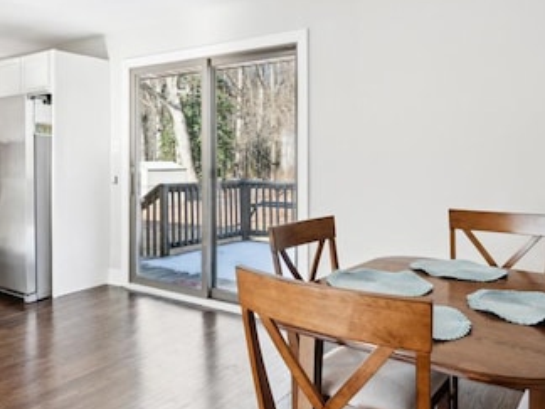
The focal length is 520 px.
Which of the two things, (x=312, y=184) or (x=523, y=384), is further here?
(x=312, y=184)

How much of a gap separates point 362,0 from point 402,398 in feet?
8.77

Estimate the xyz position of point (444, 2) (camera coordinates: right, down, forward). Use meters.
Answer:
(1.05, -1.24, 3.25)

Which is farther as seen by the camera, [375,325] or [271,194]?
[271,194]

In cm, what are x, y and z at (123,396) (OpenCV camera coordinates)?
(-79, 101, 270)

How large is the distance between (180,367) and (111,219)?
7.54 feet

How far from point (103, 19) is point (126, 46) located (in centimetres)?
37

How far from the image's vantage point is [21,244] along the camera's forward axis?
4.38 metres

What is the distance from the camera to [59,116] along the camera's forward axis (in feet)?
14.6

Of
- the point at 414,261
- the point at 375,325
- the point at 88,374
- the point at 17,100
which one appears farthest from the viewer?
the point at 17,100

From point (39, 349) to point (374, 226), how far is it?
235cm

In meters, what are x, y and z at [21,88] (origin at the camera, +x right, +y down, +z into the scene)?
(-2.40, -1.11, 4.72)

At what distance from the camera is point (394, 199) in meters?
3.48

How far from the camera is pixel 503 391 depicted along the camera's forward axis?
292 centimetres

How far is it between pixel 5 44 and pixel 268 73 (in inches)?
124

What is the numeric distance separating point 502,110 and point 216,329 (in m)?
2.39

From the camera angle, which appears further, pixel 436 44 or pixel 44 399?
pixel 436 44

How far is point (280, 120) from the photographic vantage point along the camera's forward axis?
13.3 feet

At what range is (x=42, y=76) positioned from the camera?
4.51m

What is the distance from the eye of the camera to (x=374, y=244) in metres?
3.56

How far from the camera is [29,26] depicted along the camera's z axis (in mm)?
4570

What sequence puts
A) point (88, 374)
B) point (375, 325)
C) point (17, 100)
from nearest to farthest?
point (375, 325) < point (88, 374) < point (17, 100)

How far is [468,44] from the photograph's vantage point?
10.5 feet
